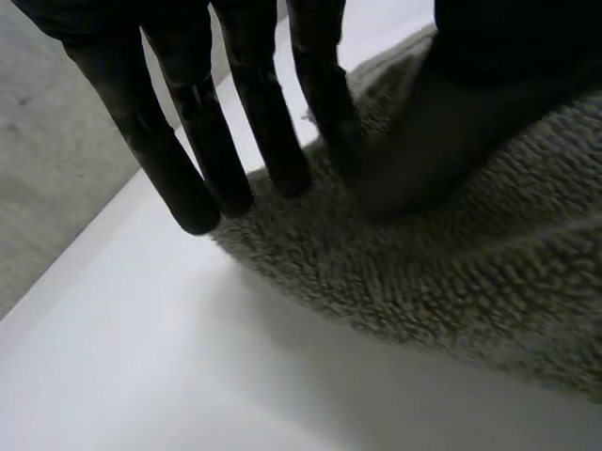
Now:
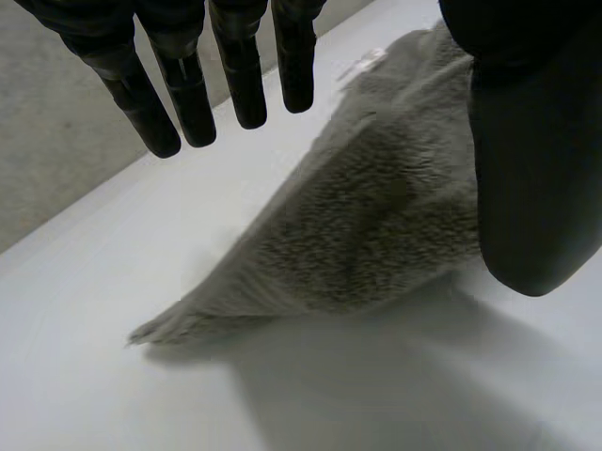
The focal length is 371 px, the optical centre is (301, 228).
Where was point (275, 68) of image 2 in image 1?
[130, 181]
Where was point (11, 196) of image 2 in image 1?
out of view
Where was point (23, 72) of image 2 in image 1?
out of view
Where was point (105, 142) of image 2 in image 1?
out of view
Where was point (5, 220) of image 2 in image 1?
out of view
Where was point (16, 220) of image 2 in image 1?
out of view
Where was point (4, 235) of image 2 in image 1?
out of view
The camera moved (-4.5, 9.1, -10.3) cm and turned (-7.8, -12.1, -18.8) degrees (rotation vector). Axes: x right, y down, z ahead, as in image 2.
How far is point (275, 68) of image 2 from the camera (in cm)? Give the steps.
Match in image 1: (130, 181)
Lens distortion: small
Without the rotation = (130, 181) rotated by (7.8, 12.1, 18.8) degrees = (243, 95)
Parallax in x = 243 - 275 = -32 px
Pixels from centre = 243 - 301 = -58 px
Depth = (focal length * move right - pixels from centre * move ahead) / parallax = (371 * (-4.5) - (-58) * (-10.3)) / (-32) = (-1669.5 - 597.4) / (-32) = -2266.9 / (-32) = 70.8 cm
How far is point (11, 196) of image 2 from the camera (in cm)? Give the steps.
Match in image 1: out of view, so can't triangulate
Depth: about 56.3 cm
